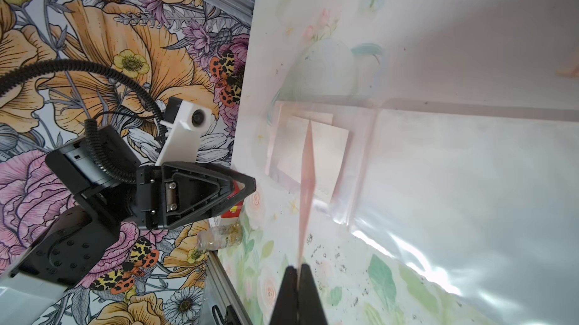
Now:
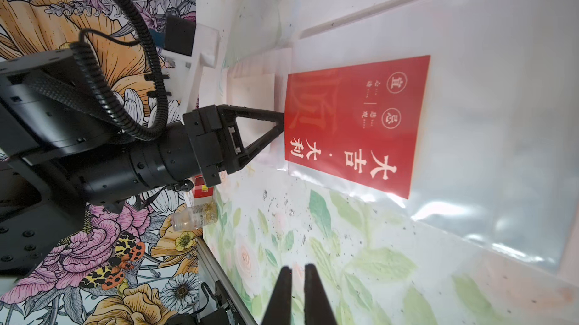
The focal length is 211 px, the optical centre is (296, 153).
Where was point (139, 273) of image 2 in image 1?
[149, 281]
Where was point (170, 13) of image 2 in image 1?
[223, 33]
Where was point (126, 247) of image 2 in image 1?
[141, 253]
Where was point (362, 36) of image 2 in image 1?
[470, 131]
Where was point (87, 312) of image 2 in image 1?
[91, 315]
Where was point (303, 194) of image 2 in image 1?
[362, 255]
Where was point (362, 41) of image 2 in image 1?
[470, 136]
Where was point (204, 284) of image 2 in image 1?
[214, 307]
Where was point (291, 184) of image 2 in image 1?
[347, 240]
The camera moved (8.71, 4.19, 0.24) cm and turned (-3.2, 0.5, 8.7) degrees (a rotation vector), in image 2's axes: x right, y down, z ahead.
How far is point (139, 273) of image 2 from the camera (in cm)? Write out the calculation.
In image 1: (149, 281)
Lens distortion: small, but non-square pixels can throw off triangulation
Depth by eye ≈ 62.1 cm
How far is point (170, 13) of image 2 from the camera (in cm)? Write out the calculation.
In image 1: (223, 33)
Lens distortion: small, but non-square pixels can throw off triangulation
Depth by eye ≈ 59.1 cm
